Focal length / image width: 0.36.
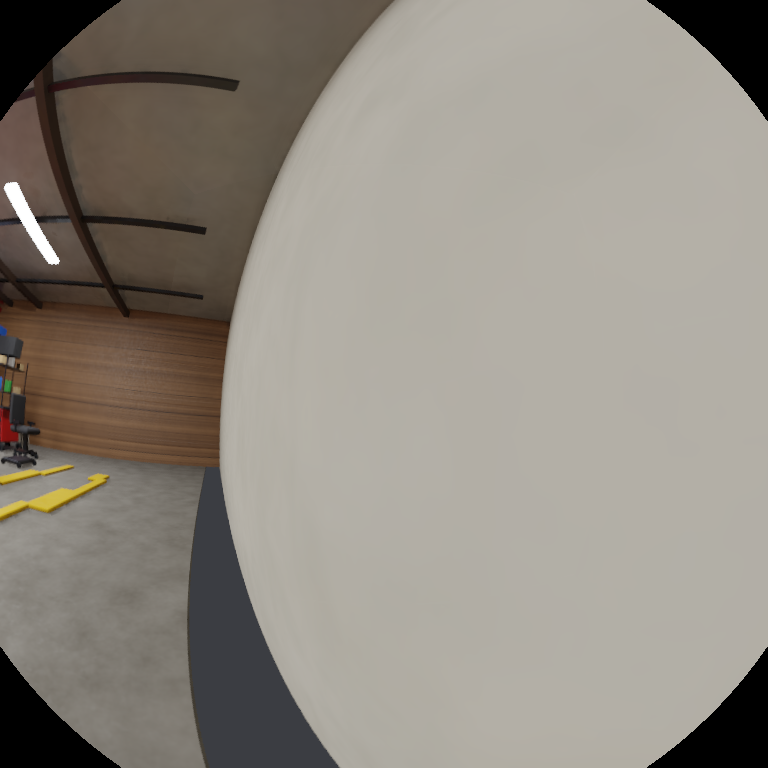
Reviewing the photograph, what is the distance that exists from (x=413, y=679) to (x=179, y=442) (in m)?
7.75

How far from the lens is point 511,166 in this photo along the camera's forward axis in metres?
0.12

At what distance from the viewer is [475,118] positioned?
5.57 inches

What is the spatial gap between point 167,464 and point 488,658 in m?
7.86

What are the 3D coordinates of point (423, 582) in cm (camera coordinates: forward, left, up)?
(15.2, -2.6, -13.1)

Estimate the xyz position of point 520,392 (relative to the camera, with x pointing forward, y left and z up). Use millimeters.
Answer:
(119, -63, -4)

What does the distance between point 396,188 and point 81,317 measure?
30.539ft

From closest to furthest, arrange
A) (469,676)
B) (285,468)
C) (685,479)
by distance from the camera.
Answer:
(685,479) < (469,676) < (285,468)

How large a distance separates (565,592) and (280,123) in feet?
11.41

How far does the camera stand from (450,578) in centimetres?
13.5

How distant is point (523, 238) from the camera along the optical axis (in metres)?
0.12

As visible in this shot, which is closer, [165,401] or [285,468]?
[285,468]

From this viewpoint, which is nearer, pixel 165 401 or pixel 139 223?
pixel 139 223

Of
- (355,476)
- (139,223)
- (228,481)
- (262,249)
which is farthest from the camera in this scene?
(139,223)

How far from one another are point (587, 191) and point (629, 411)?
0.334 ft

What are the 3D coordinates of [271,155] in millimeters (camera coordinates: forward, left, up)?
(2261, 1281, 2602)

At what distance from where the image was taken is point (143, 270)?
385.7cm

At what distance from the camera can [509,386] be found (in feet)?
0.41

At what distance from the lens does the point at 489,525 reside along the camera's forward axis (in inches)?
4.79

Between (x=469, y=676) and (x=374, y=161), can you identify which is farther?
(x=374, y=161)

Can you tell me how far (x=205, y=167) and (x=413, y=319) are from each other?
3.91 metres

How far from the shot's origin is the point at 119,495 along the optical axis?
7.489 feet

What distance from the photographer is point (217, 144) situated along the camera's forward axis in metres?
1.90
